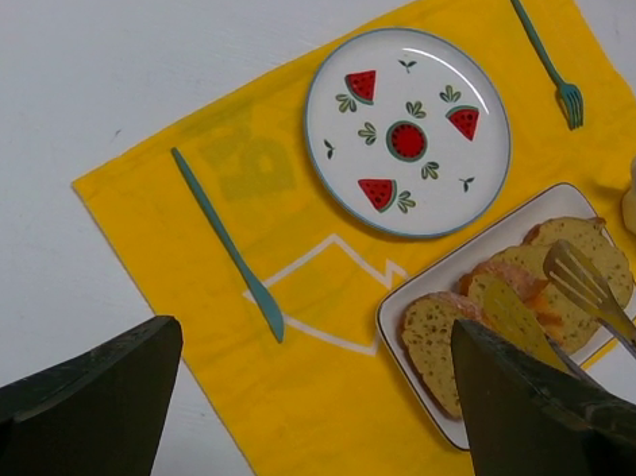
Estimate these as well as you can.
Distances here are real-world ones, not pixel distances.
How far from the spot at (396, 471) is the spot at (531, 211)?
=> About 271 mm.
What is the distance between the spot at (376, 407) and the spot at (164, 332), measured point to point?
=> Around 354 mm, point to point.
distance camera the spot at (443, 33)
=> Maybe 550 mm.
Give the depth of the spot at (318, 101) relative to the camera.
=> Somewhere near 495 mm.
